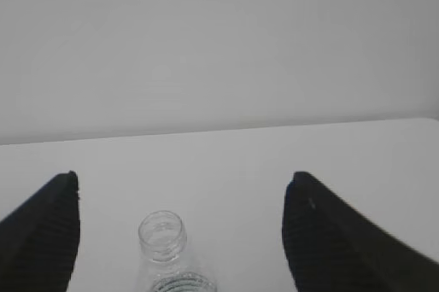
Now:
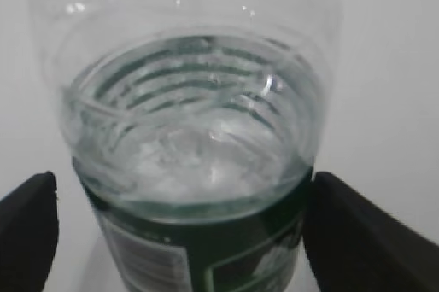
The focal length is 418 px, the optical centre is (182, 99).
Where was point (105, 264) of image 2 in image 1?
out of view
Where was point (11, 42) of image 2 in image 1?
hidden
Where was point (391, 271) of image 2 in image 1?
on the gripper
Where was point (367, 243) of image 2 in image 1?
on the gripper
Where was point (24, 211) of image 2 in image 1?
on the gripper
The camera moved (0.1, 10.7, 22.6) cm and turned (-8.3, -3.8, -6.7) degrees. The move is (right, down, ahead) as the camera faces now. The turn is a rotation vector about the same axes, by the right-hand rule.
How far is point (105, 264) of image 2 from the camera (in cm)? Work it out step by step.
Same point in image 1: out of view, so can't triangulate
Depth ~ 15.4 cm
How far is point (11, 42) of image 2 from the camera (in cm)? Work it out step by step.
Same point in image 1: hidden, so can't triangulate
Depth ~ 26.8 cm
